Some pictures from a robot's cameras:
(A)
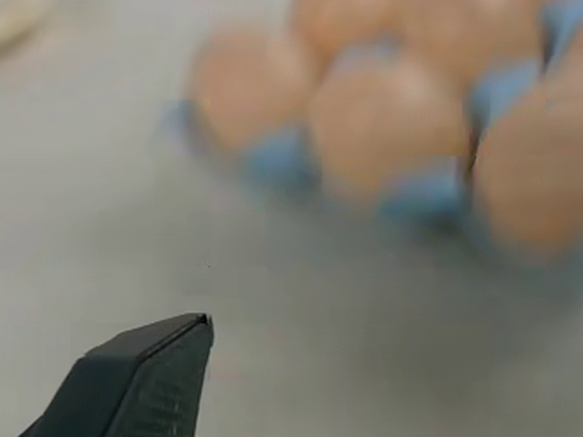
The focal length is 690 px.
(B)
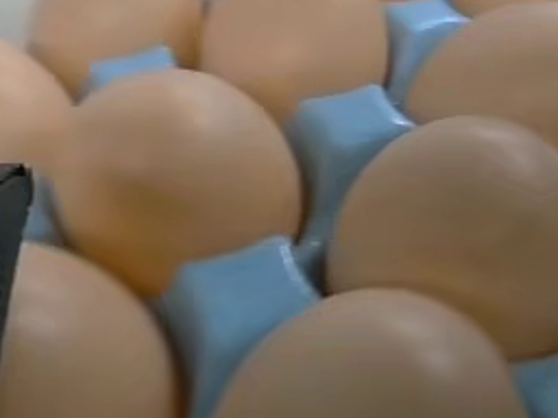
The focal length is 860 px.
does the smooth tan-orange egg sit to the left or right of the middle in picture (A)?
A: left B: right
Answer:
B
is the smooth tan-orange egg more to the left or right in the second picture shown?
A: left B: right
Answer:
A
